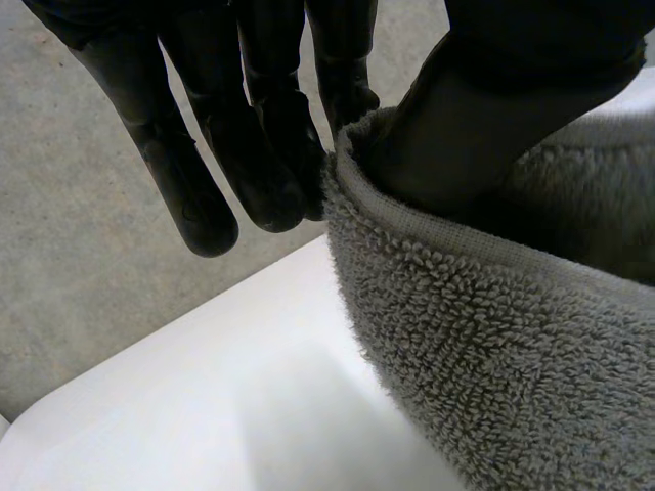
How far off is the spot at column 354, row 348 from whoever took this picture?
Relative to the camera, the spot at column 354, row 348 sits at a depth of 380mm.

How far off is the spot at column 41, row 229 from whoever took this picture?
Relative to the camera, the spot at column 41, row 229 sits at a depth of 536mm.

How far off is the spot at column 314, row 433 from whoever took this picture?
Relative to the camera, the spot at column 314, row 433 sits at a depth of 311mm.

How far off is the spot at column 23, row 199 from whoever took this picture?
Relative to the camera, the spot at column 23, row 199 sits at a depth of 522mm.

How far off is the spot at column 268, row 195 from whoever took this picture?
Relative to the camera, the spot at column 268, row 195 sits at a depth of 123mm.

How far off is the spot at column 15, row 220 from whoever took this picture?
Relative to the camera, the spot at column 15, row 220 sits at a depth of 524mm.

